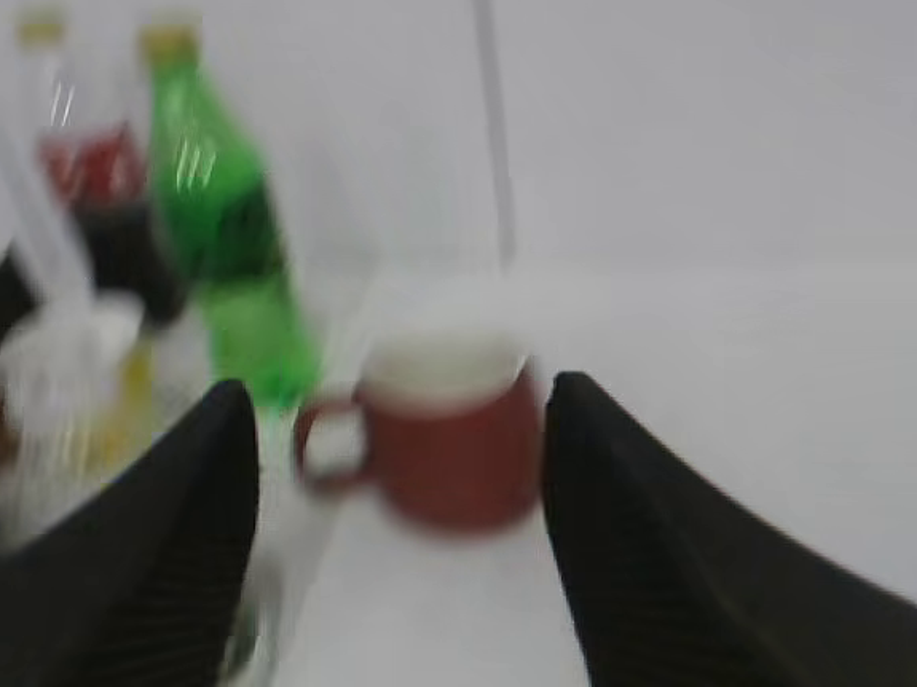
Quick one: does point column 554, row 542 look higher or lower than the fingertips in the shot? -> lower
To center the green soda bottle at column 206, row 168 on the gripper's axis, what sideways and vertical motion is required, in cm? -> left: 9.0 centimetres, then down: 3.6 centimetres
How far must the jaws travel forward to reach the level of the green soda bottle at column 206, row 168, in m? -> 0.269 metres
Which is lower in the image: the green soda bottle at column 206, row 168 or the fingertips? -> the fingertips
